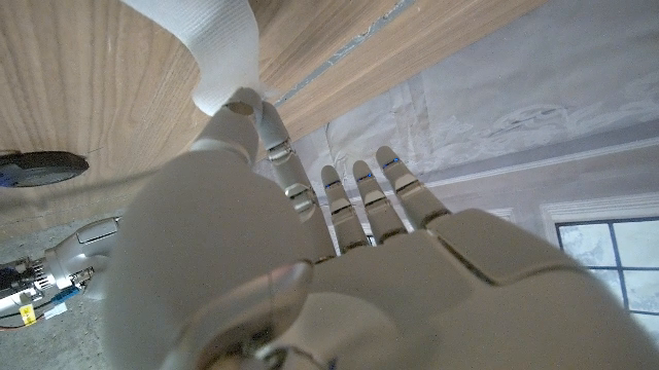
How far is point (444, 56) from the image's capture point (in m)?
0.402

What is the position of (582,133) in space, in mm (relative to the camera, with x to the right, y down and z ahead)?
(373, -78, 332)

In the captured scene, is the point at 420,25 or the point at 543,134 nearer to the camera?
the point at 420,25

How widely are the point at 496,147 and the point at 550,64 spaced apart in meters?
0.125

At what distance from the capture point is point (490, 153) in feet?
1.271

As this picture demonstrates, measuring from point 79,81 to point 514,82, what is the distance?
52.6cm

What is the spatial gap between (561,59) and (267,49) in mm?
423

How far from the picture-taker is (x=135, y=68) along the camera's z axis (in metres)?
0.165

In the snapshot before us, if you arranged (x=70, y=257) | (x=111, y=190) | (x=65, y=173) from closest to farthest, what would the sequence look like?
1. (x=65, y=173)
2. (x=70, y=257)
3. (x=111, y=190)

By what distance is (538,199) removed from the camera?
1.187ft

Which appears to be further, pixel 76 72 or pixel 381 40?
pixel 381 40

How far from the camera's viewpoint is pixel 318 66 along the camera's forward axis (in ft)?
0.873

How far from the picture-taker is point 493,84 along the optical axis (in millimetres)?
383

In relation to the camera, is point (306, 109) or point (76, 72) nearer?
point (76, 72)

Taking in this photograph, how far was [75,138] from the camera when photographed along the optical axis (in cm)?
22.6

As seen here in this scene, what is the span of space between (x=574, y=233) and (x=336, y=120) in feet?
1.557

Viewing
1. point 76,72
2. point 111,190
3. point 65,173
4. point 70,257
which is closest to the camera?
point 76,72

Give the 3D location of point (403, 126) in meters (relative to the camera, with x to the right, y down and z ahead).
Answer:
(0.163, -0.123, 0.475)

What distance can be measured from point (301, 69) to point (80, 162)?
10.69 inches

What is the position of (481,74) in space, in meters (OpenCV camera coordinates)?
(0.267, -0.183, 0.390)

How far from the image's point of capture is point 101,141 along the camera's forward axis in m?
0.252

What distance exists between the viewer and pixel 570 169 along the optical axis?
334mm

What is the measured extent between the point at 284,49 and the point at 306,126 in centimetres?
34.5
